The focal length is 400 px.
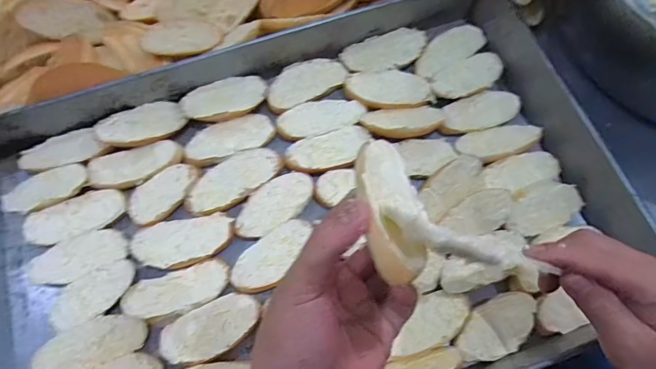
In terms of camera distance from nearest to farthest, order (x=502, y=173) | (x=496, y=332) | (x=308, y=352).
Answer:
(x=308, y=352), (x=496, y=332), (x=502, y=173)

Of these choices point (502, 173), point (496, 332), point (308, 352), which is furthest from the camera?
point (502, 173)

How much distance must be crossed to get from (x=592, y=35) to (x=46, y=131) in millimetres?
569

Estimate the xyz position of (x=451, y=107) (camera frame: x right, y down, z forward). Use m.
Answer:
(0.134, -0.083, 0.431)

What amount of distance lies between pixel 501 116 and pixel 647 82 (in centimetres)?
13.2

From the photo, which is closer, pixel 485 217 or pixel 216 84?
pixel 485 217

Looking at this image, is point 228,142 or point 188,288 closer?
point 188,288

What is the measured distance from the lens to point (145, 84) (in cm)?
40.9

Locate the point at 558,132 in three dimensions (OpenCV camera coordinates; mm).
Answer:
(234, -53, 405)

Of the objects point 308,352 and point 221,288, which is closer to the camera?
point 308,352

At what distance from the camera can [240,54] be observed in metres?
0.422

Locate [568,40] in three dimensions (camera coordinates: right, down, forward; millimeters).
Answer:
(267, -159, 442)

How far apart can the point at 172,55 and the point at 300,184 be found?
0.193m

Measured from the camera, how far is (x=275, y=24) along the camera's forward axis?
1.407 ft

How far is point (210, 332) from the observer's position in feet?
1.174

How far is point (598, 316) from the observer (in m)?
0.242

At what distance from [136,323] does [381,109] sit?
31.1 cm

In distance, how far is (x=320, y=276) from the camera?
0.207 metres

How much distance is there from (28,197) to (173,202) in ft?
0.470

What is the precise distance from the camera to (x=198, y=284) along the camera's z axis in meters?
0.372

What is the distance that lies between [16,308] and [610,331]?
489 millimetres

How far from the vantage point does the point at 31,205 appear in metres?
0.393

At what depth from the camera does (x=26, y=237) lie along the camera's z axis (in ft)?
1.269
